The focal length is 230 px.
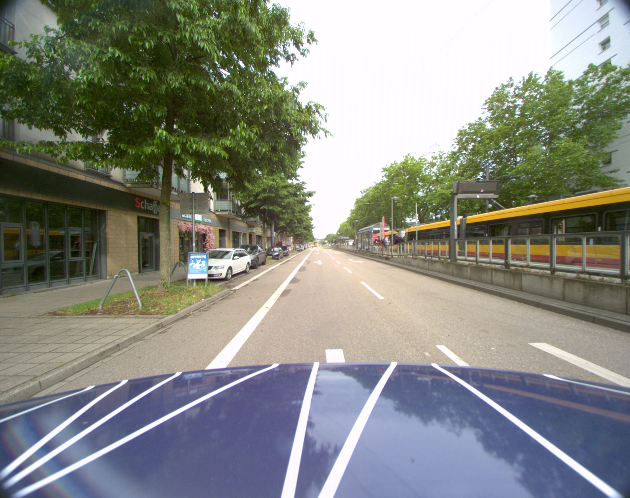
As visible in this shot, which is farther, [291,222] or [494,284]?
[291,222]

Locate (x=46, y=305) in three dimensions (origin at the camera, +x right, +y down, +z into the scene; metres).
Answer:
(-7.28, 1.54, 6.31)

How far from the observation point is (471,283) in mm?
7789

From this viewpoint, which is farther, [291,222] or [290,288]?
[291,222]

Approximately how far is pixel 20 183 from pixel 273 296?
826 centimetres

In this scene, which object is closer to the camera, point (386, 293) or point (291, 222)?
point (386, 293)

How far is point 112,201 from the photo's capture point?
9.93 metres

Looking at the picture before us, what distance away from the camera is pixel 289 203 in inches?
787

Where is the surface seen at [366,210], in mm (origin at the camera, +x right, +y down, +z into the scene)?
(13431, -9910, 59570)

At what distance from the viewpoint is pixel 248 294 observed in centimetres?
828

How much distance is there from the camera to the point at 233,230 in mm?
24486

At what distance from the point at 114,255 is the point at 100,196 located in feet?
8.38

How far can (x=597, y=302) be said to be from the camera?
426 cm

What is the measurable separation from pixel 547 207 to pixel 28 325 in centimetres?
1866

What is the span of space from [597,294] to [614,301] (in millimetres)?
294

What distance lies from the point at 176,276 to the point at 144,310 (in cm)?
692

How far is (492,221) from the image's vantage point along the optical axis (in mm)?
14551

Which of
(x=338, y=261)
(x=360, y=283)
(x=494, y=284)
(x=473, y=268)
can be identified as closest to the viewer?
(x=494, y=284)

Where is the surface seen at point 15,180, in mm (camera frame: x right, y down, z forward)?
(-8728, -2002, 6768)

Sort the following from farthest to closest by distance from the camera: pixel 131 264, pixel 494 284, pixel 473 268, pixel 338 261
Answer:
pixel 338 261
pixel 131 264
pixel 473 268
pixel 494 284

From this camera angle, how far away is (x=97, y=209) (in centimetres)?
947

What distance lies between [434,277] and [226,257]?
1072 centimetres

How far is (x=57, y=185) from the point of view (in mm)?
7904
